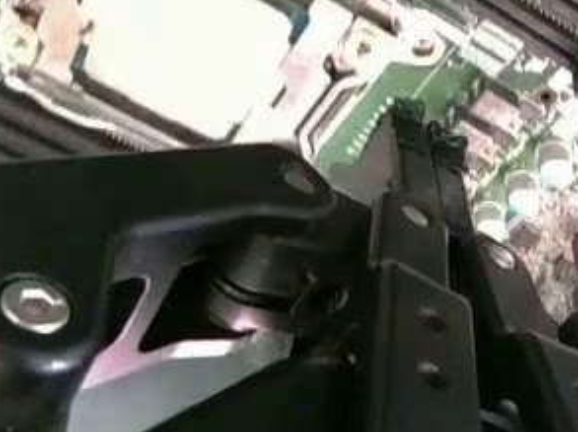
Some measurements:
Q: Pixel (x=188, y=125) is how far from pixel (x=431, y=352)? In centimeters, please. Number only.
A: 12.6
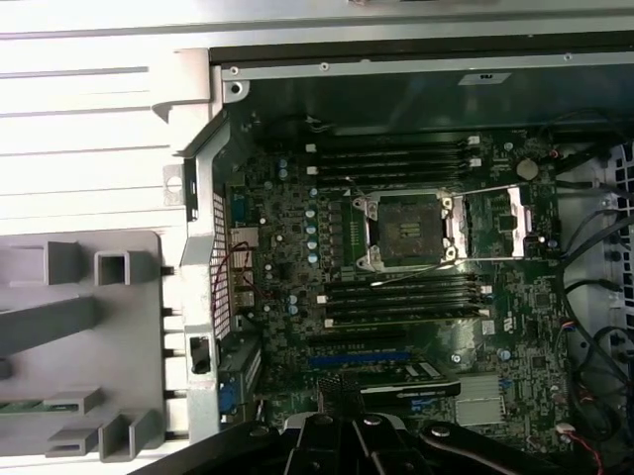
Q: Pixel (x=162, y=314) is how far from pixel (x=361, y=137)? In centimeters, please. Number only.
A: 25.3
